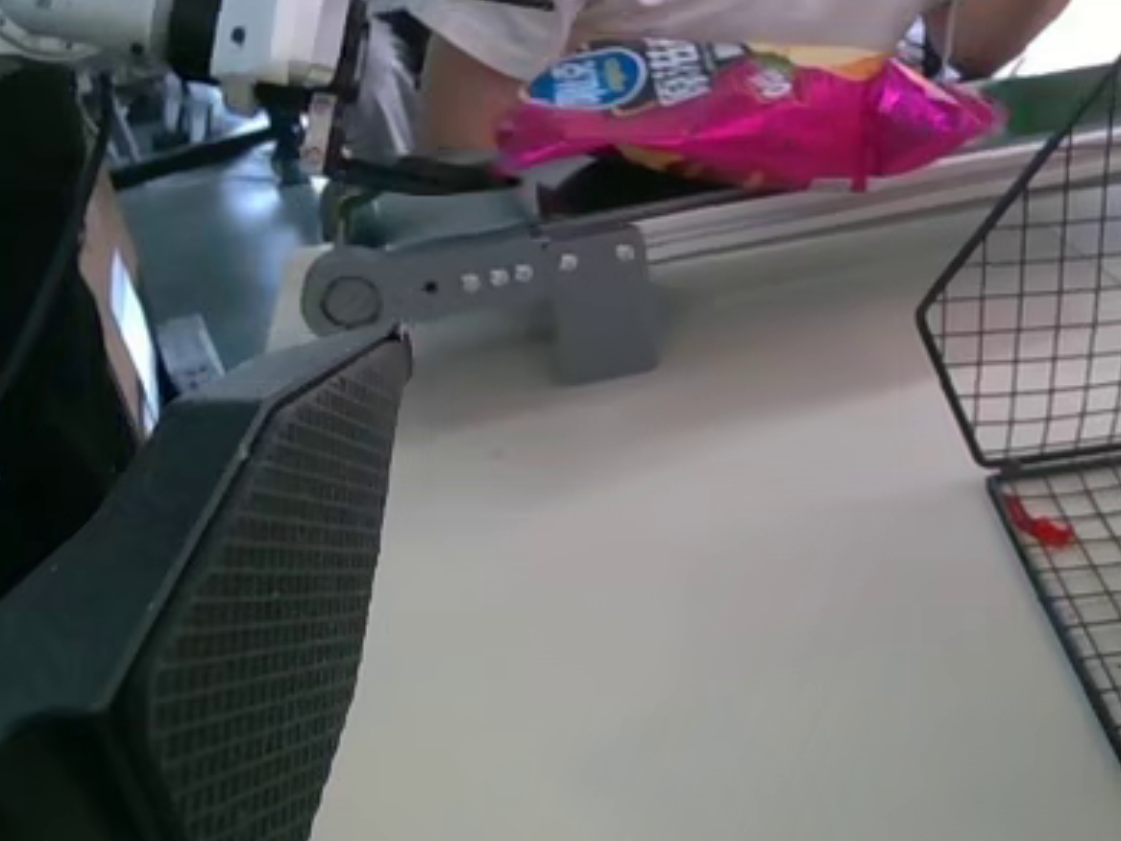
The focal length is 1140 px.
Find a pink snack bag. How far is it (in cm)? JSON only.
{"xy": [782, 116], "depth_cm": 48.0}
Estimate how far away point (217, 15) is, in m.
0.422
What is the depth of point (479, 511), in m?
0.425
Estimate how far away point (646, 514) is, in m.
0.414
